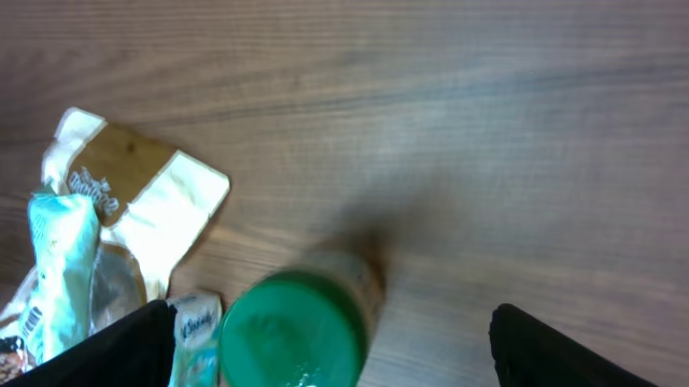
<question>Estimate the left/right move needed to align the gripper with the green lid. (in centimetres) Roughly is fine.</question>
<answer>left: 2 cm</answer>
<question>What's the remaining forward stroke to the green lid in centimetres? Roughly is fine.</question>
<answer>4 cm</answer>
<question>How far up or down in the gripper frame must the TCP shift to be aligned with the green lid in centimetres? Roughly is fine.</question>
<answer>down: 4 cm</answer>
